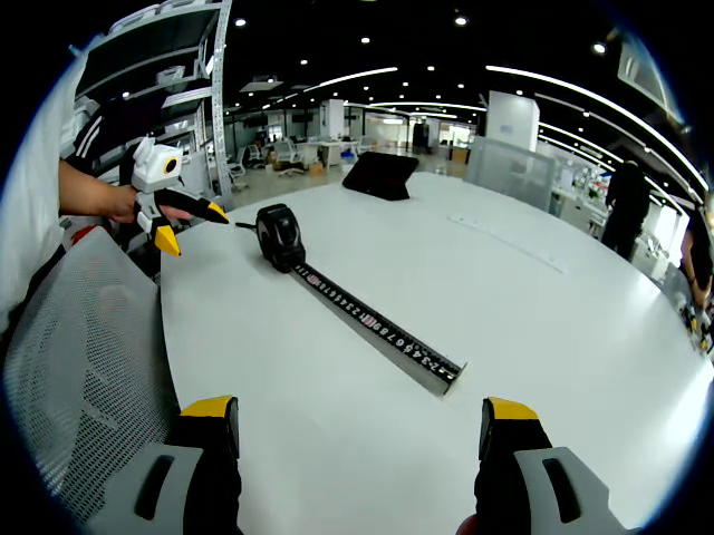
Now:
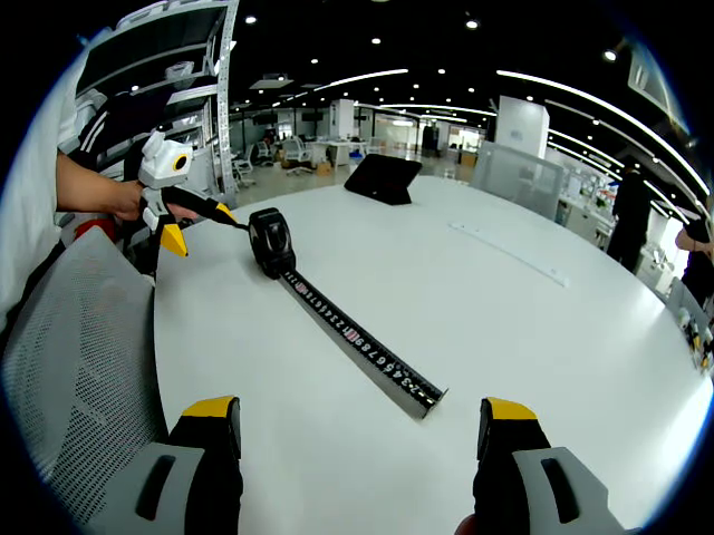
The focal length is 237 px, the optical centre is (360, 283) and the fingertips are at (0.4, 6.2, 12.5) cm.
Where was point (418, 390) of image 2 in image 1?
[438, 368]
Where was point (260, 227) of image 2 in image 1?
[270, 222]
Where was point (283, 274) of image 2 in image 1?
[294, 268]
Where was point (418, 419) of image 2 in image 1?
[439, 395]
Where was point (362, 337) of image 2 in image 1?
[379, 322]
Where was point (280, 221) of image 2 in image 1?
[289, 215]
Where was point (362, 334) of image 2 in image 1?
[378, 320]
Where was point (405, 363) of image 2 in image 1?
[423, 344]
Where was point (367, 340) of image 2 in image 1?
[385, 324]
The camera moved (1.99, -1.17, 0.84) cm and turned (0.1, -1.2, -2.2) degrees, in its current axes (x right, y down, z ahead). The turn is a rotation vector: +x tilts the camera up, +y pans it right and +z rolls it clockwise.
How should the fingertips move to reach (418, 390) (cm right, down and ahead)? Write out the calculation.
Match in image 1: (438, 368)
Lens distortion: too large to triangulate
Depth ≈ 16.8 cm
Right of the camera ≈ 4.6 cm
Down from the camera ≈ 8.4 cm
Offset = (right, down, depth) - fingertips = (4.6, 8.4, 16.8) - (0.4, 6.2, 12.5) = (4.2, 2.2, 4.3) cm
Between the fingers? no
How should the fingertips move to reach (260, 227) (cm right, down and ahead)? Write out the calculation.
Match in image 1: (270, 222)
Lens distortion: too large to triangulate
Depth ≈ 27.9 cm
Right of the camera ≈ -12.8 cm
Down from the camera ≈ -7.2 cm
Offset = (right, down, depth) - fingertips = (-12.8, -7.2, 27.9) - (0.4, 6.2, 12.5) = (-13.2, -13.4, 15.4) cm
Between the fingers? no
